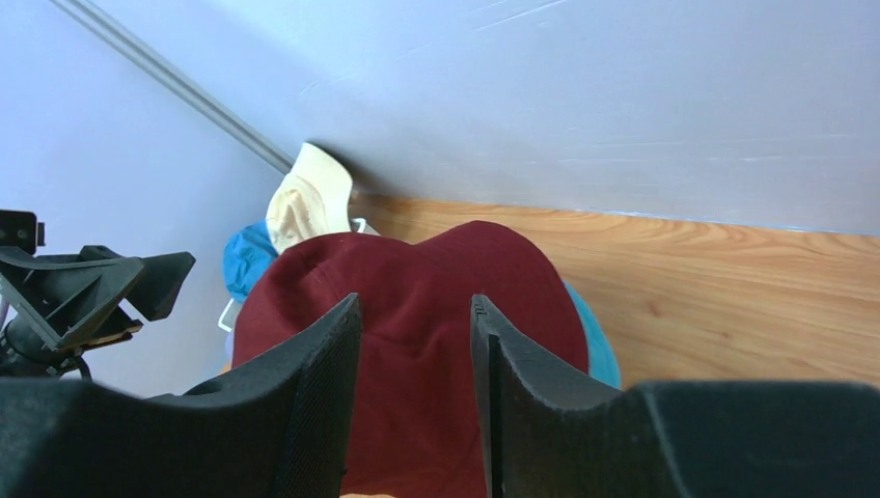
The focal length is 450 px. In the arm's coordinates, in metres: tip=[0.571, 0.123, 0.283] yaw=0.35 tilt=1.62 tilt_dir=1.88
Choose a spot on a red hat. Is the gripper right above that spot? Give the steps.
Red hat: pixel (413, 446)
Spot straight below the gripper: (659, 488)
Gap right in the picture ≈ -0.065 m
Gap up in the picture ≈ -0.009 m (measured parallel to the ground, though from here the point appears above the landing spot)
Picture right, in the arm's axes = (cos(yaw), sin(yaw)) = (cos(0.35), sin(0.35)) = (0.939, 0.343)
Picture up, in the arm's axes = (-sin(yaw), cos(yaw)) = (-0.343, 0.939)
Move = gap right × picture right + gap up × picture up = -0.065 × (0.939, 0.343) + (-0.009) × (-0.343, 0.939) = (-0.058, -0.031) m
New position = tip + move = (0.571, 0.123) + (-0.058, -0.031) = (0.513, 0.092) m
Distance to move = √((-0.058)² + (-0.031)²) = 0.066 m
Lined up (within 0.02 m)? 0.066 ≥ 0.02, so no
